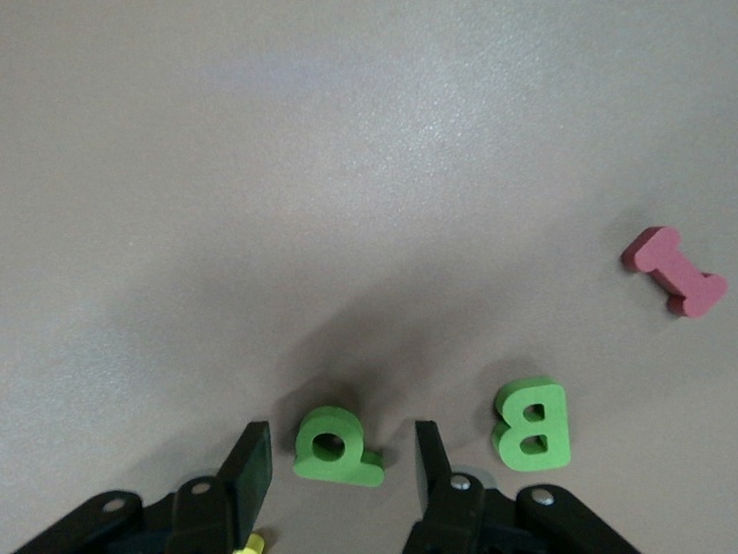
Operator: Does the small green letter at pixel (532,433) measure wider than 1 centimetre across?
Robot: yes
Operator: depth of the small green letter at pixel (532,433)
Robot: Roughly 153 millimetres.
